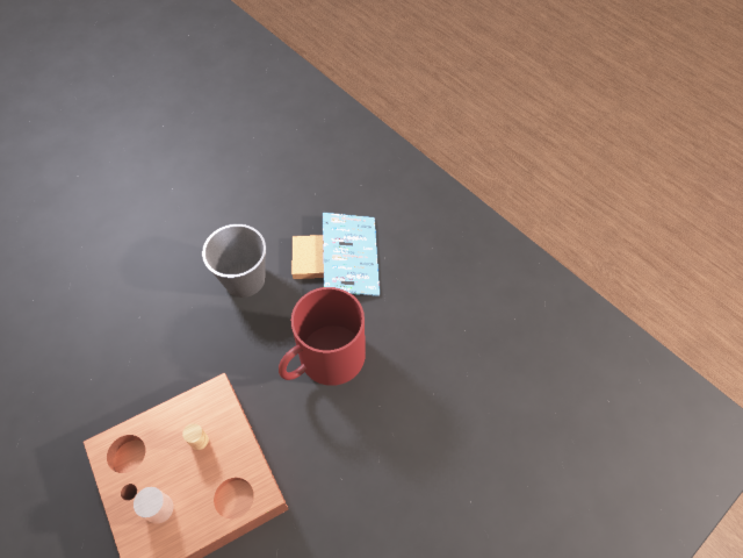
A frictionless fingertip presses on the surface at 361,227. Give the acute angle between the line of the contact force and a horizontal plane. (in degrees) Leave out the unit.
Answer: 76
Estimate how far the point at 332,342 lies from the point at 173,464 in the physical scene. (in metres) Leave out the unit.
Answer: 0.260
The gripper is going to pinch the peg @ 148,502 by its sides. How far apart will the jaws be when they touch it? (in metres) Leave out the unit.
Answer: 0.033
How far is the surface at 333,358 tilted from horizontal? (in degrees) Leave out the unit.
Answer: 90
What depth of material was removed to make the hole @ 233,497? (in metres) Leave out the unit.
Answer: 0.015
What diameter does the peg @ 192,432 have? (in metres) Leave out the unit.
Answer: 0.023
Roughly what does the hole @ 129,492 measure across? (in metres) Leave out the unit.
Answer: 0.019
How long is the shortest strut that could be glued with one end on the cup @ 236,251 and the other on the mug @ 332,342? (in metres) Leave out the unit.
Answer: 0.093
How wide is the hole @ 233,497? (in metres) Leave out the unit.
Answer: 0.047
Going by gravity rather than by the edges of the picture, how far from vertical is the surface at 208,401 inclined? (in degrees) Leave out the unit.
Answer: 90
